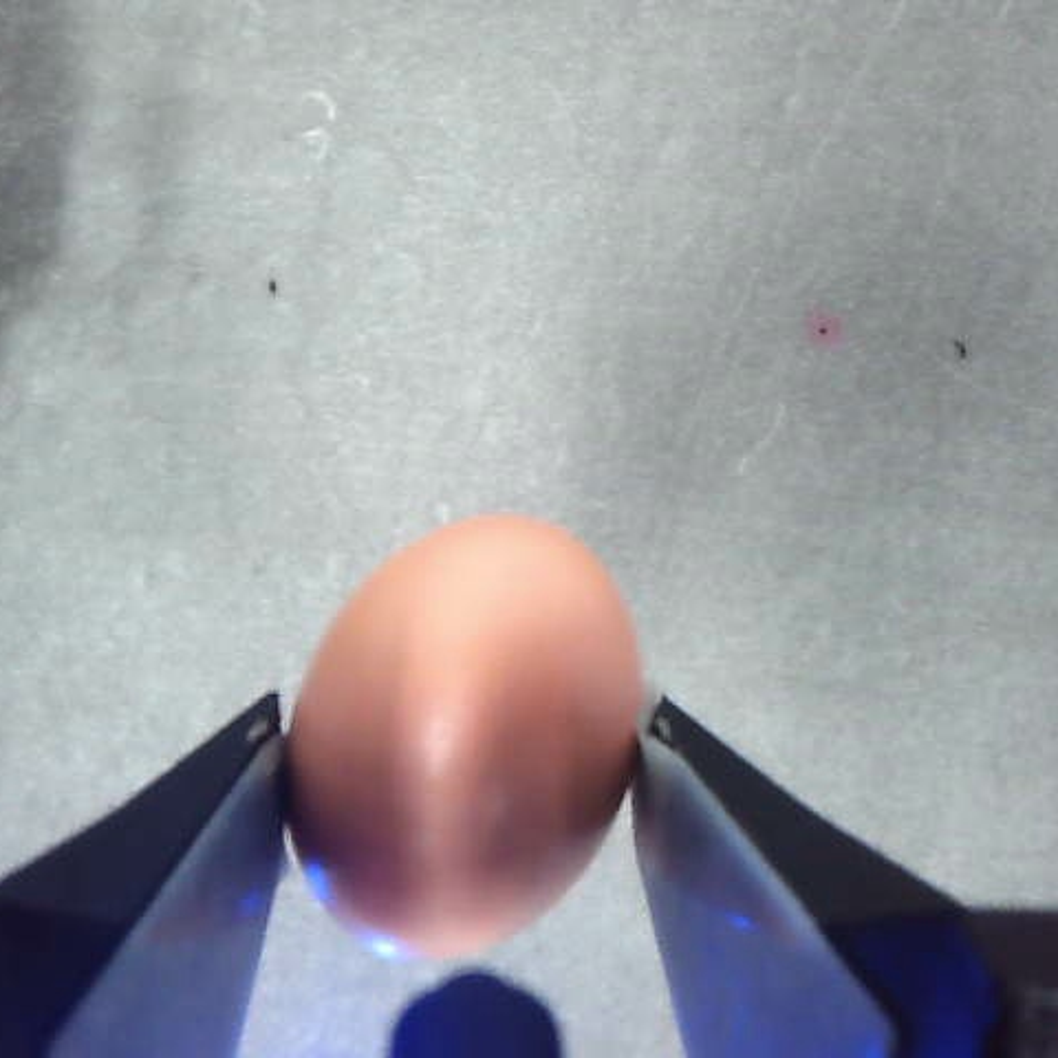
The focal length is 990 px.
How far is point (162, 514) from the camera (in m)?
0.289
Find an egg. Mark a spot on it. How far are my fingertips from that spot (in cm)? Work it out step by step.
Where the fingertips would meet: pixel (459, 717), depth ≈ 13.4 cm
Egg: pixel (466, 748), depth ≈ 10.4 cm
Ahead = object depth - fingertip depth = 10.4 - 13.4 = -3.0 cm
Right of the fingertips ≈ 0.1 cm
Down from the fingertips ≈ -0.3 cm
Distance = √(ahead² + right² + down²) = √((-3.0)² + 0.1² + (-0.3)²) = 3.0 cm
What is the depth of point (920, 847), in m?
0.262
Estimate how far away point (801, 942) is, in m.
0.080
